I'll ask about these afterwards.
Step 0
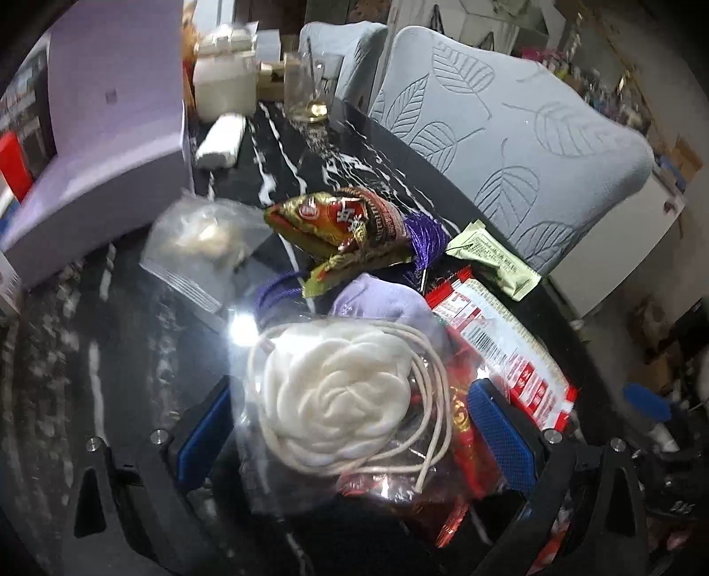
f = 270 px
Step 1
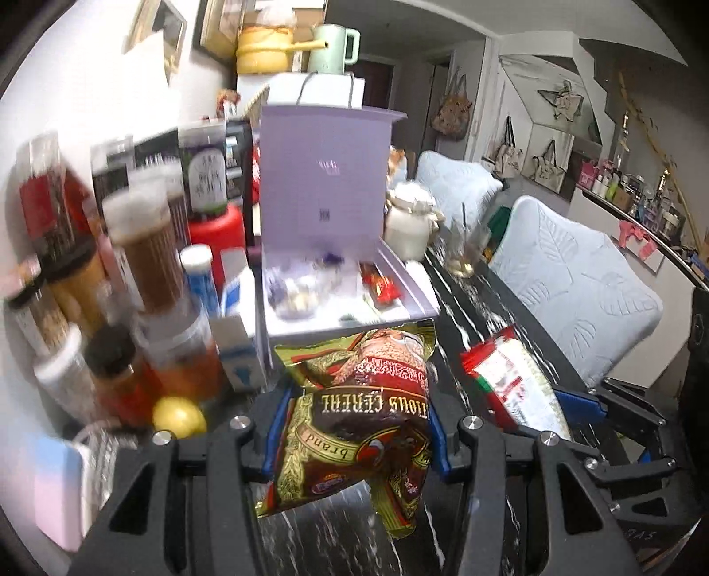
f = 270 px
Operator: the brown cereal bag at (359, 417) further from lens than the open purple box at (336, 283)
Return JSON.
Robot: {"estimate": false}
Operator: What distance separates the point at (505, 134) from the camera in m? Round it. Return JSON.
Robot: {"estimate_m": 1.63}
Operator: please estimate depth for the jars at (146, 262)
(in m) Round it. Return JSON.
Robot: {"estimate_m": 0.16}
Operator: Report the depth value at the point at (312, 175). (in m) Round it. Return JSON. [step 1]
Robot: {"estimate_m": 0.41}
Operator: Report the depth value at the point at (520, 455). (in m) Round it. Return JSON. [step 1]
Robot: {"estimate_m": 0.06}
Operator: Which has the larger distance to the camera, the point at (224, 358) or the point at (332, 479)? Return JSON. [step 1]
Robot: {"estimate": "point at (224, 358)"}
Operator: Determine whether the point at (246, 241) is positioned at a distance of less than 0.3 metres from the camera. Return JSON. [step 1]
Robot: {"estimate": false}
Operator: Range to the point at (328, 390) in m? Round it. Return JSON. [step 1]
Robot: {"estimate_m": 0.08}
